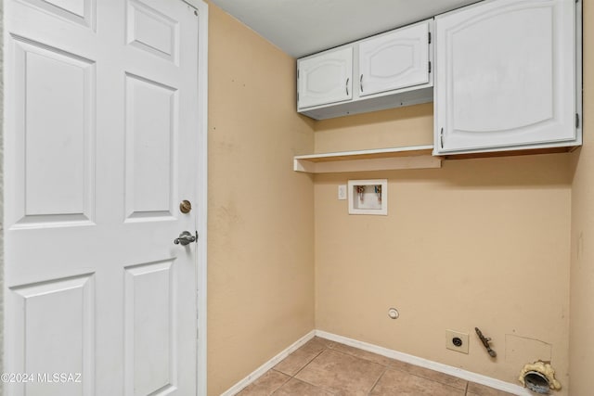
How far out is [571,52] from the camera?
1395 millimetres

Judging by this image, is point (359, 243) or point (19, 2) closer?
point (19, 2)

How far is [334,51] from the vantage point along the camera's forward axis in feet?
6.93

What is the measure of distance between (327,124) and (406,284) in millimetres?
1363

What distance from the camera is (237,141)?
183cm

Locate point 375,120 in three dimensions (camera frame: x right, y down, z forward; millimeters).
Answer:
(586, -582, 2299)

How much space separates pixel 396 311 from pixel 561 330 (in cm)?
90

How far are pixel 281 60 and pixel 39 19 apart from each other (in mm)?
1422

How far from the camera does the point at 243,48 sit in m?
1.87

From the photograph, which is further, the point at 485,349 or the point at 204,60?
the point at 485,349

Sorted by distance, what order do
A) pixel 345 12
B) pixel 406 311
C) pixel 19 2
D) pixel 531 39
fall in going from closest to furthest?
1. pixel 19 2
2. pixel 531 39
3. pixel 345 12
4. pixel 406 311

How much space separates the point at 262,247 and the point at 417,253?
1062 mm

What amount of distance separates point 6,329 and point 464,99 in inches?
84.9

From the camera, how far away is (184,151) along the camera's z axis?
150 centimetres

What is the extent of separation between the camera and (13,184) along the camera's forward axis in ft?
3.25

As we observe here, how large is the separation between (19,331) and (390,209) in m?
2.03

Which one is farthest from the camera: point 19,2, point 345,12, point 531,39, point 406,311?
point 406,311

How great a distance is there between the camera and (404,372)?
2.02 metres

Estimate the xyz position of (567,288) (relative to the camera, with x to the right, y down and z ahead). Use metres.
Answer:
(1.48, 0.50, 1.68)

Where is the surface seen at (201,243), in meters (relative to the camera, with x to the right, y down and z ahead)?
(-0.50, 0.24, 1.61)

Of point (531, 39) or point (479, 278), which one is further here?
point (479, 278)

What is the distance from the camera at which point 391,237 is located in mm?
2217

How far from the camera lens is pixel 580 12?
1.39 meters
